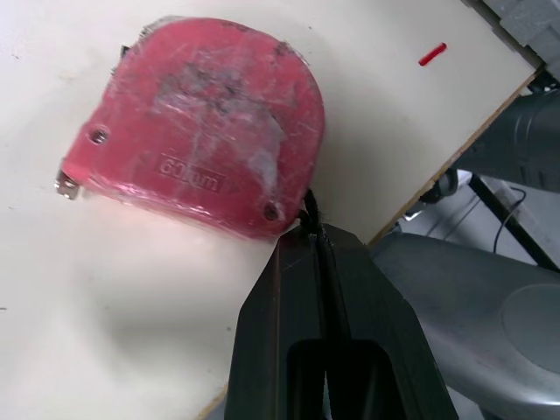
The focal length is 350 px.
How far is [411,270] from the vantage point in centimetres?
24.9

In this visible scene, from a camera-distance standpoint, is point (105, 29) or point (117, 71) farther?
point (105, 29)

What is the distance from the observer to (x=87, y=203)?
0.313 feet

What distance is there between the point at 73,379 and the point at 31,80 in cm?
8.4

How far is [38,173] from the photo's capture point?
9.4 cm

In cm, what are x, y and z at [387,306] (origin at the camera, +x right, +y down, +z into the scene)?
(2.0, 1.8, 6.4)

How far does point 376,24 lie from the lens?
0.417 ft

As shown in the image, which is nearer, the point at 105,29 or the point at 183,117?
the point at 183,117

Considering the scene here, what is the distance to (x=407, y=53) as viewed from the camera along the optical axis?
0.417 feet

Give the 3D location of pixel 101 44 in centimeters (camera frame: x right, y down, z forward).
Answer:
(-5.5, -5.2, 10.6)

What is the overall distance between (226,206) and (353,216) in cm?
4.5

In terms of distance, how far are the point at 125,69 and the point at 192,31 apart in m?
0.021

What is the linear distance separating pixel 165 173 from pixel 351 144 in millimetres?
62

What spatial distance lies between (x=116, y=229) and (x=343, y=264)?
0.206ft

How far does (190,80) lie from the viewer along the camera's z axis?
0.087 m

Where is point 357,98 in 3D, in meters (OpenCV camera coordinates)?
(0.027, -0.039, 0.119)

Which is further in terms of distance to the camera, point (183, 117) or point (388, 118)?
point (388, 118)

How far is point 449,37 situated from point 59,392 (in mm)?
171

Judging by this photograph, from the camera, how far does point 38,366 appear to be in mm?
86

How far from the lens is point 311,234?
0.315 ft

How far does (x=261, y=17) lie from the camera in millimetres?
118
